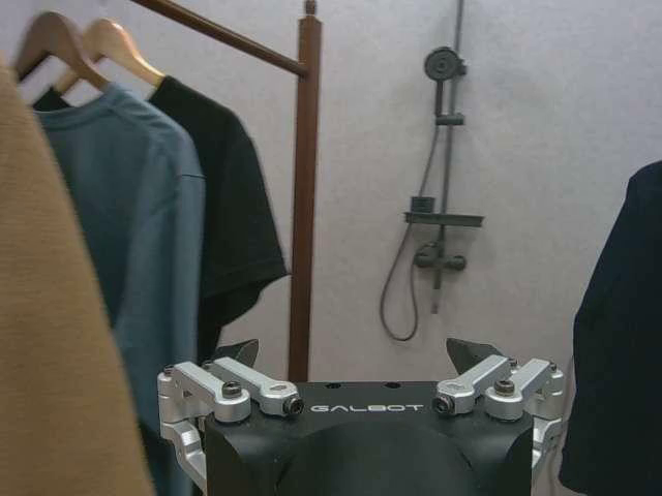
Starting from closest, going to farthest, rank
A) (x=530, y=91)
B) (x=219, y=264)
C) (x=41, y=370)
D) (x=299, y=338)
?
(x=41, y=370) → (x=219, y=264) → (x=299, y=338) → (x=530, y=91)

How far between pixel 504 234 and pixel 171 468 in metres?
1.406

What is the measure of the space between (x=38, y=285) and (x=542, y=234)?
5.131 feet

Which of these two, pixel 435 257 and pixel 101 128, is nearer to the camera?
pixel 101 128

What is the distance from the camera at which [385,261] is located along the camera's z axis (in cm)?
166.9

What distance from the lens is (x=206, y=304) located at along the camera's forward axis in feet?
1.512

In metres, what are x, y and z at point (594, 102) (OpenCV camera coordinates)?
(0.916, -0.531, 1.418)

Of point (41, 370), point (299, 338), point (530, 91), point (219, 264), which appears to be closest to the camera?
point (41, 370)

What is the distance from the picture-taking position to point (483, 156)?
1.535 metres

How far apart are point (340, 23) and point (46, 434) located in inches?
68.76

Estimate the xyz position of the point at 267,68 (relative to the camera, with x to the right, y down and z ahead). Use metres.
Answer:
(-0.281, -0.783, 1.713)

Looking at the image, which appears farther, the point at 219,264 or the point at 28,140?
the point at 219,264

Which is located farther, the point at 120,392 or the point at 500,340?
the point at 500,340

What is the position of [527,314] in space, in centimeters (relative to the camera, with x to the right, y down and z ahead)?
(73.3, 23.3, 153.4)

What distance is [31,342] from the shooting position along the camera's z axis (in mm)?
279

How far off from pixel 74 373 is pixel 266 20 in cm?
181.0

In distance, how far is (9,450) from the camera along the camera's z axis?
10.89 inches

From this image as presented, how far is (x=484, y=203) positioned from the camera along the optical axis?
1.547 m

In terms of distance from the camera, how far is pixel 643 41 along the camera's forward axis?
1364mm

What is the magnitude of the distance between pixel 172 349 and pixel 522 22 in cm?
163.9

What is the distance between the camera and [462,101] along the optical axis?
1540mm

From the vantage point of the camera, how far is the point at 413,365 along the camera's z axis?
5.484 ft

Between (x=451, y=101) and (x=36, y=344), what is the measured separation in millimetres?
1521
